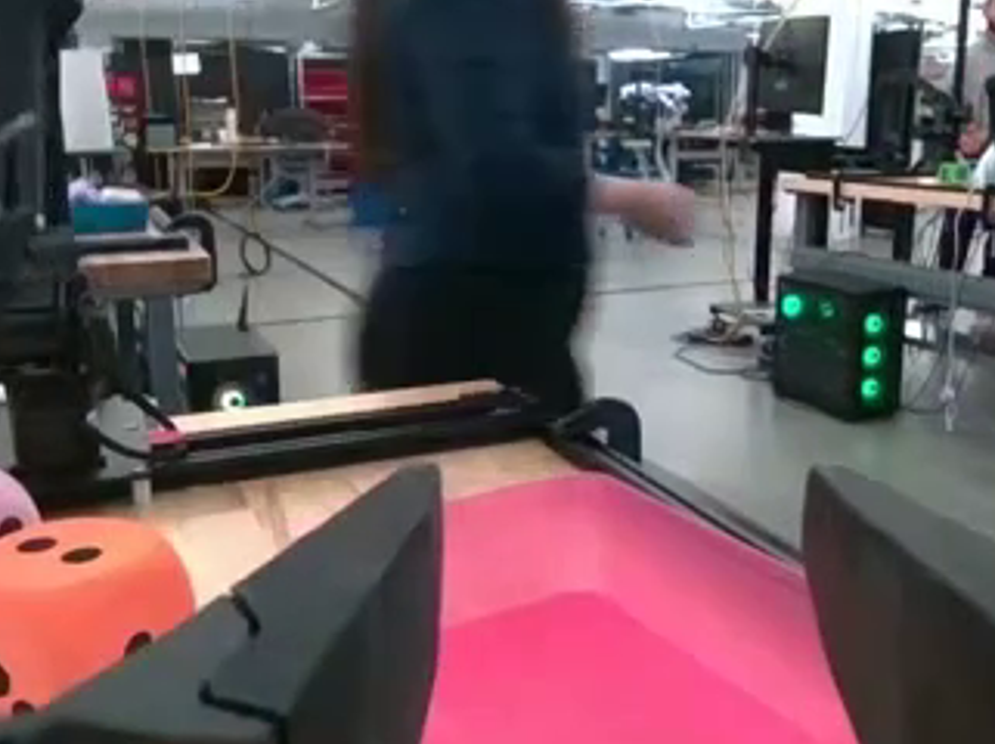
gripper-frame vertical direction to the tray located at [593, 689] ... down
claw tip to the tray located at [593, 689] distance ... 39.4 centimeters
